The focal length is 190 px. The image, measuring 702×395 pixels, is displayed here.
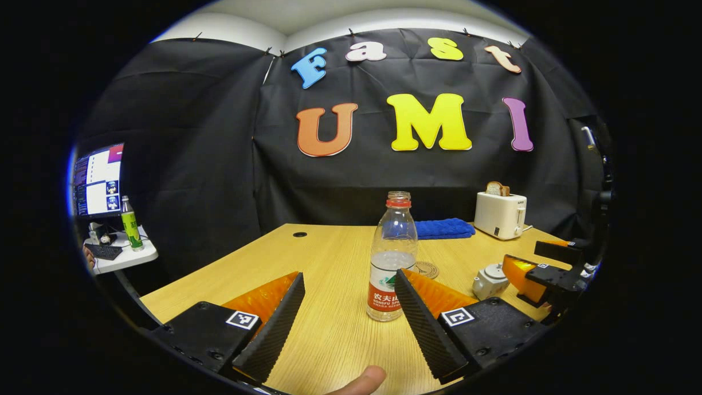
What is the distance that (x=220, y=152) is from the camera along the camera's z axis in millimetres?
621

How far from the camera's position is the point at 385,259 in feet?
0.654

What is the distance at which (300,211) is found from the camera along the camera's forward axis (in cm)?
80.7

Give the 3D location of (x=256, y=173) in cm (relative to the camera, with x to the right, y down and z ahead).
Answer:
(-45.3, -13.1, 78.1)

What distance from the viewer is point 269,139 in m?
0.764

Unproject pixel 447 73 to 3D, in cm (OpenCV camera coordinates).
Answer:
(45.3, -66.7, 56.9)

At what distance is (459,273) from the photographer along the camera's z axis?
314 millimetres

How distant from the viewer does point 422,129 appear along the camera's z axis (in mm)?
637

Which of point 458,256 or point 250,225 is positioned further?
point 250,225

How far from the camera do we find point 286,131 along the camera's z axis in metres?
0.762

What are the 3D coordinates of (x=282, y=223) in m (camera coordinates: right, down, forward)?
(-0.334, 0.142, 0.829)

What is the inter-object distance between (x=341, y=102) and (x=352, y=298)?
81.9 cm

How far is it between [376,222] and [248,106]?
2.943ft

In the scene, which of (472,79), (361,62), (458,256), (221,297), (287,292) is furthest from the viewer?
(361,62)

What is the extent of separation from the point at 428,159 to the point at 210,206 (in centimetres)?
91.5

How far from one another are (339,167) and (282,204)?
0.342 m

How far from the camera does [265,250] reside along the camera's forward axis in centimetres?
46.2

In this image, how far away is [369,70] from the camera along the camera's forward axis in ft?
2.184

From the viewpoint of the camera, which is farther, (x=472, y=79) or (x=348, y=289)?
(x=472, y=79)

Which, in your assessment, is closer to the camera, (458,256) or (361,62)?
(458,256)

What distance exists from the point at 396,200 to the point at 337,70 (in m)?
0.898

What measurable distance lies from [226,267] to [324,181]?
523 millimetres

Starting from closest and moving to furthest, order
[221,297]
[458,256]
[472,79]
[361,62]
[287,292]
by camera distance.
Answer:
[287,292] < [221,297] < [458,256] < [472,79] < [361,62]
